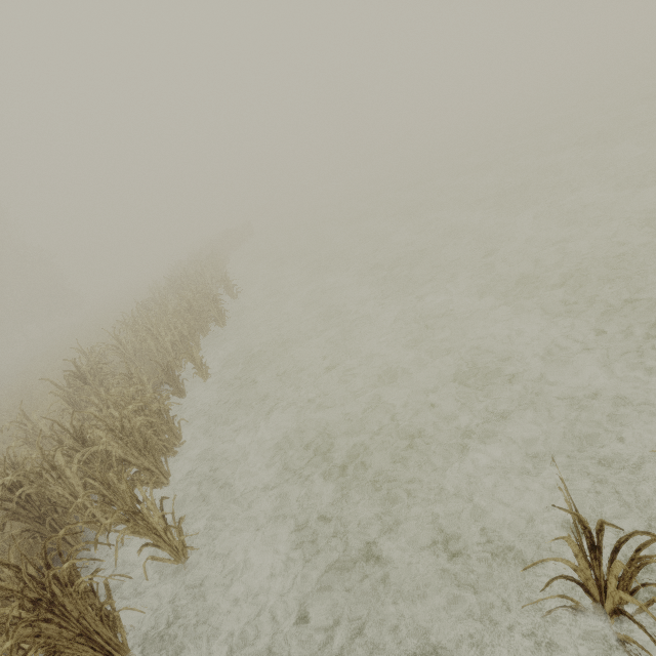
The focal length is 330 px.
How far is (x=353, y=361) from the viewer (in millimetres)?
7676

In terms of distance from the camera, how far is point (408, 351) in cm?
709

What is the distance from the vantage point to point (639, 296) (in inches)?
219

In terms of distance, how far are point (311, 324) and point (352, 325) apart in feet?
5.46

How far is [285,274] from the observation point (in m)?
17.3

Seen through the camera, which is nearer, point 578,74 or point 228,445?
point 228,445

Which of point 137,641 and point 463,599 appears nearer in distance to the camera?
point 463,599

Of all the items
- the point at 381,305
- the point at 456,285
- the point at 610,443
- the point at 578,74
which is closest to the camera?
the point at 610,443

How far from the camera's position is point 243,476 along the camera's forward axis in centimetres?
564

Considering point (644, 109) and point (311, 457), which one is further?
point (644, 109)

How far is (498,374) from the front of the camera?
5.45 meters

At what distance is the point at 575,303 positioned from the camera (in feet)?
20.0

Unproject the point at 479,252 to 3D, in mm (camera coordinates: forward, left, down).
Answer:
(9758, -4498, -2241)

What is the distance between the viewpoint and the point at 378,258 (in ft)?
43.7

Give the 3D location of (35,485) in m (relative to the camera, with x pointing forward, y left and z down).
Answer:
(4.77, 4.26, 2.29)

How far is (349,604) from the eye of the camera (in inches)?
137

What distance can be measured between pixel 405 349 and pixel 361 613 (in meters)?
4.76

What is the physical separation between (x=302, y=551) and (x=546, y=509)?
2.88m

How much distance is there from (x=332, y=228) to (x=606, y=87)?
74.9 feet

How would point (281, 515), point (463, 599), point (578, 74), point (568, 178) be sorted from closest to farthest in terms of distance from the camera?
1. point (463, 599)
2. point (281, 515)
3. point (568, 178)
4. point (578, 74)

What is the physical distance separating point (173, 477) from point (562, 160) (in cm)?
1804

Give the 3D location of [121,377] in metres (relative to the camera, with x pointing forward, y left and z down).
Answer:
(7.69, 4.84, 1.17)

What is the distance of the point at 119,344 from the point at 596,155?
60.9ft
